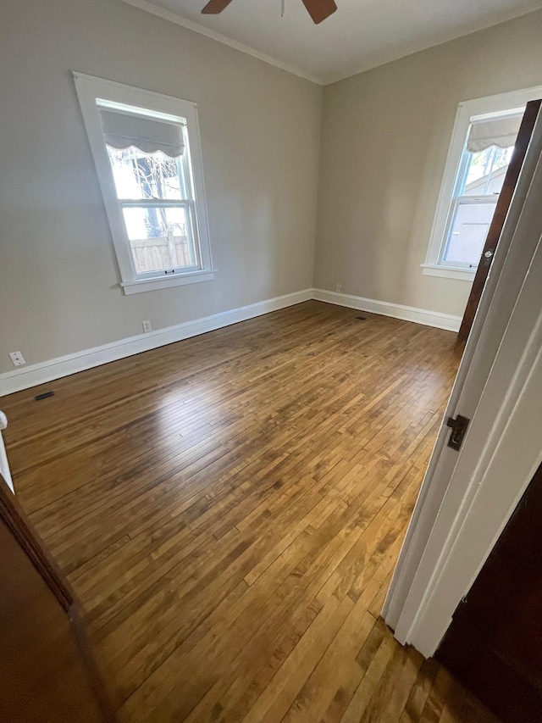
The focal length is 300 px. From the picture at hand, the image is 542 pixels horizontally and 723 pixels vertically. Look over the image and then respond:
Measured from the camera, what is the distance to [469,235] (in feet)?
11.1

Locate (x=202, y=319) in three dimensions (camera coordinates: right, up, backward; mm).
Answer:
(-831, 516, -3658)

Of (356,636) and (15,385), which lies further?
(15,385)

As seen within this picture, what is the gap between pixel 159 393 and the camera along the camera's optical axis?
8.13 ft

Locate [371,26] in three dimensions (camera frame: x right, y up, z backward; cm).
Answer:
(92, 305, -274)

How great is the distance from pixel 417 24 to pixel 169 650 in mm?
4684

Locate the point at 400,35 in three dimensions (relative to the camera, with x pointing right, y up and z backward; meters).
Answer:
(1.24, 3.12, -2.88)

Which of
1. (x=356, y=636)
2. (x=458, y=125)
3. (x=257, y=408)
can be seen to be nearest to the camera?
(x=356, y=636)

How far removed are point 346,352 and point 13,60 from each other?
3.34 meters

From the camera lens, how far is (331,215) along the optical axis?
14.4 ft

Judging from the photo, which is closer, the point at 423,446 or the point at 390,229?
the point at 423,446

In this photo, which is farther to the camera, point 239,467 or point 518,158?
point 518,158

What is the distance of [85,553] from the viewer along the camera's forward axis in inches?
52.1

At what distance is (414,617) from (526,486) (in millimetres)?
649

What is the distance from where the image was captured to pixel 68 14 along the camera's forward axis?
2.09 meters

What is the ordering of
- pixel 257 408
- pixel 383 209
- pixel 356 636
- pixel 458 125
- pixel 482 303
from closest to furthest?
pixel 482 303 → pixel 356 636 → pixel 257 408 → pixel 458 125 → pixel 383 209

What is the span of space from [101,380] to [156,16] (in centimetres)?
303

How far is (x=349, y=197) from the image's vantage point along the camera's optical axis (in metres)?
4.11

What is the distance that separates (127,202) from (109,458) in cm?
224

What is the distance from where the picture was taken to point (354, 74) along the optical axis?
3.59 meters

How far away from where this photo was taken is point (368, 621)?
1093 mm

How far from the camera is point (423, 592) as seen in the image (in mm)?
867

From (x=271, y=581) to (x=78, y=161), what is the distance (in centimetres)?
312
